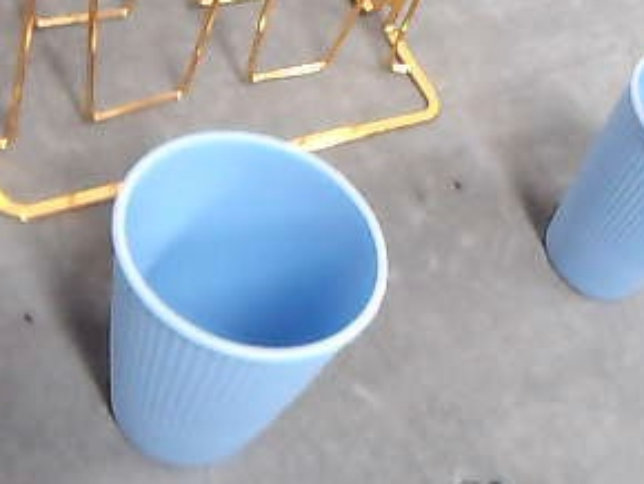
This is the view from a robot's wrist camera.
point column 69, row 400 depth estimate: 38.4 centimeters
point column 365, row 411 z-depth: 41.7 centimeters
point column 491, row 189 vs point column 456, row 382 closest: Point column 456, row 382
deeper object, point column 300, row 172 vs point column 494, row 34: Point column 494, row 34
range to point column 81, row 467: 37.0 centimeters
Distance (point column 69, row 400, point column 491, row 189): 23.9 centimeters
